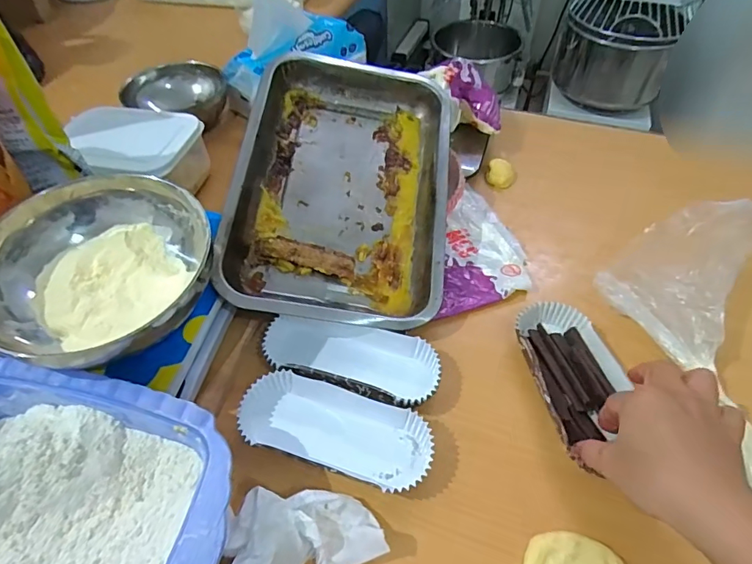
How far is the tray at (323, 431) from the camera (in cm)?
36.9
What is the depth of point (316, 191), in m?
0.459
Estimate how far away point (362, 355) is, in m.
0.388
